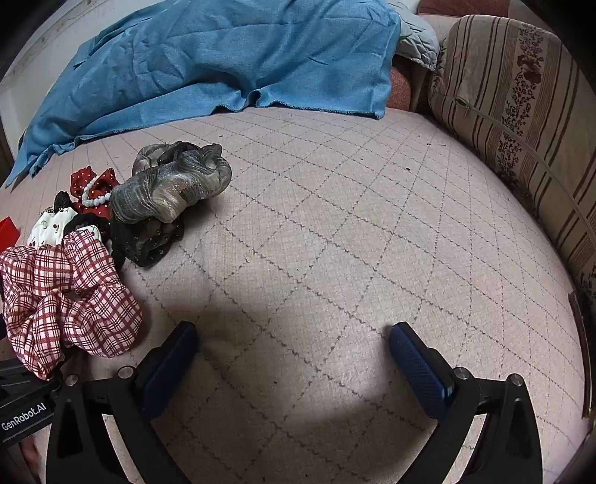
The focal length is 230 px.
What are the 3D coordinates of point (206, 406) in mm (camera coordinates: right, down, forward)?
(-41, 73, 77)

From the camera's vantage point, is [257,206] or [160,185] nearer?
[160,185]

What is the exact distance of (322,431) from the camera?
7.3 centimetres

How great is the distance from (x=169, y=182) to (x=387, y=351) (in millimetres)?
136

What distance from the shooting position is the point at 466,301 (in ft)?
0.38

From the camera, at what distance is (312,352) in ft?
0.32

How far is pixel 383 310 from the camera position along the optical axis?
11.3cm

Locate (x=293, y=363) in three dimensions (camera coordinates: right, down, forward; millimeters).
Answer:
(-2, 56, 95)

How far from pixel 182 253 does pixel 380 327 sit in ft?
0.41

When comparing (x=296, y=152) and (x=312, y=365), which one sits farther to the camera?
(x=296, y=152)

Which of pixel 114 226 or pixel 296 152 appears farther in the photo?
pixel 296 152

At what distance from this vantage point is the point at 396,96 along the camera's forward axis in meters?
0.40

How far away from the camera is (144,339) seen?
9.5cm

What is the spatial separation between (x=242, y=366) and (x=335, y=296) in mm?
60

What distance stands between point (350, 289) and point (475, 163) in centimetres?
33.3

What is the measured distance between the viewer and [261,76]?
334 millimetres

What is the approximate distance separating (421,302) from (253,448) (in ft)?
0.38

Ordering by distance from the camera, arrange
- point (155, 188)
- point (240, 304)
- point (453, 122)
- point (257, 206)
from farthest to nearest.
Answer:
point (453, 122) > point (257, 206) > point (240, 304) > point (155, 188)

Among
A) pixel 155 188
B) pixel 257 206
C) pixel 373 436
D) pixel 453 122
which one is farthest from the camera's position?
pixel 453 122

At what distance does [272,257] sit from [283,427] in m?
0.09

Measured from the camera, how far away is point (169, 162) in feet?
0.40

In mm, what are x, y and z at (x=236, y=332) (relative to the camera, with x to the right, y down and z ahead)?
(-30, 44, 103)

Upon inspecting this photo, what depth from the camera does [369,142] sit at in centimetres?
24.6
